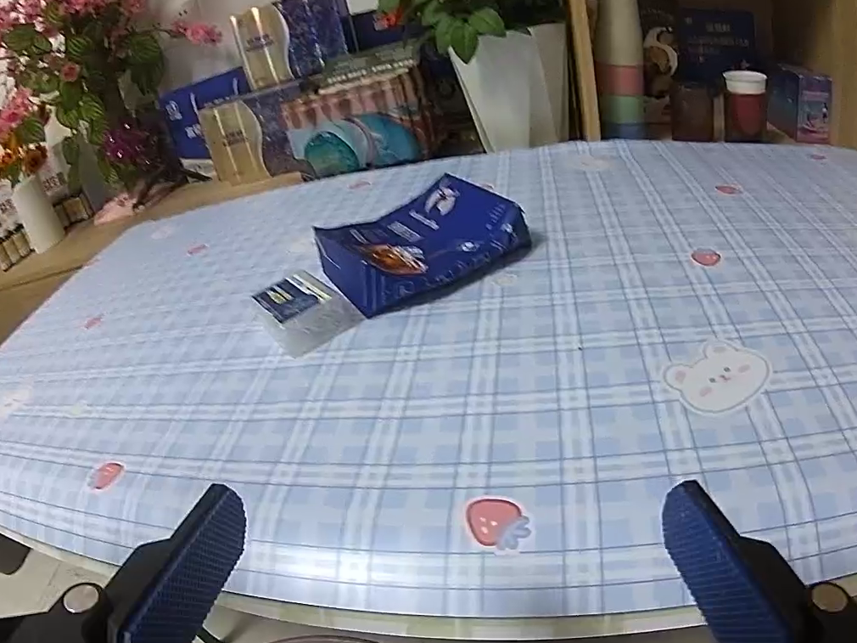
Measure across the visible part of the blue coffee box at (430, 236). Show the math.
Real size ~ 15.7 cm
Edge pixels: (328, 279), (513, 202)
Size in pixels = sqrt((513 - 328)**2 + (279 - 202)**2) = 200 px
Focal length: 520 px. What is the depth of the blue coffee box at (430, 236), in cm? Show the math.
Depth = focal length * real size / size in pixels = 520 * 15.7 / 200 = 40.8 cm
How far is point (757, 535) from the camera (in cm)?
19.0
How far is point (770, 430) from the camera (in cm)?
23.1
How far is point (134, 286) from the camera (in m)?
0.542
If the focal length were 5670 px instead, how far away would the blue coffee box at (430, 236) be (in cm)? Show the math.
Depth = focal length * real size / size in pixels = 5670 * 15.7 / 200 = 445.1 cm
